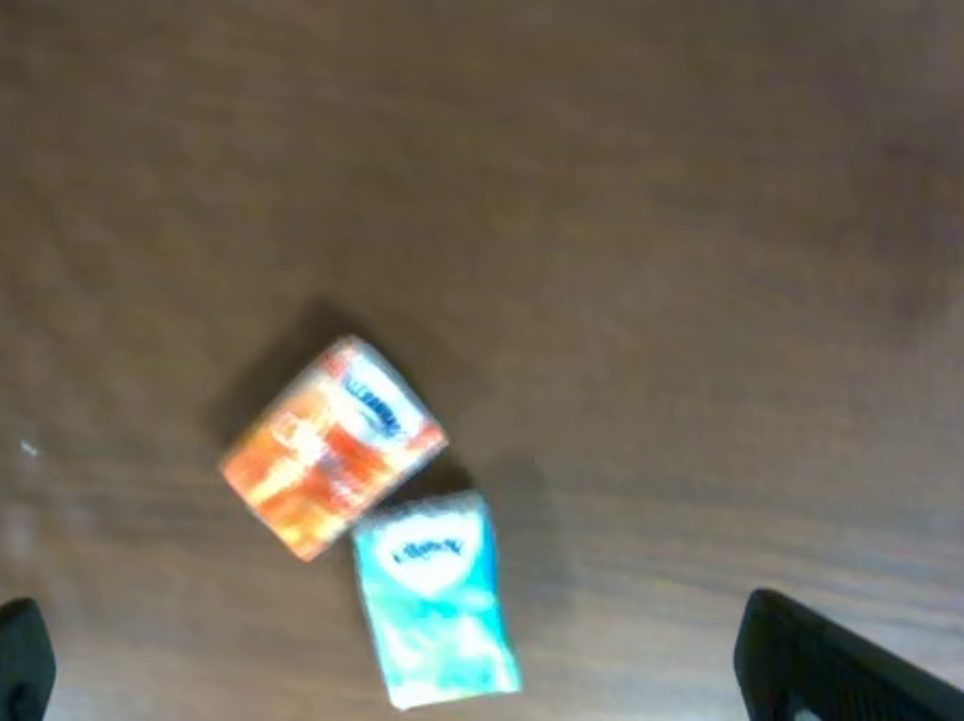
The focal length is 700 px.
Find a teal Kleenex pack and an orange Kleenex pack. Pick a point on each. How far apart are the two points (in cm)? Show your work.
Teal Kleenex pack: at (424, 543), depth ≈ 26.6 cm
Orange Kleenex pack: at (346, 432), depth ≈ 27.0 cm
Gap in the image plane ≈ 5.2 cm
Depth gap = 27.0 − 26.6 = 0.4 cm
Straight-line distance = √(gap in the image plane² + depth gap²) = √(5.2² + 0.4²) = 5.2 cm
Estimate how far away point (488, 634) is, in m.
0.265
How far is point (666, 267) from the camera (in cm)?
28.2
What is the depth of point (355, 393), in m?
0.270
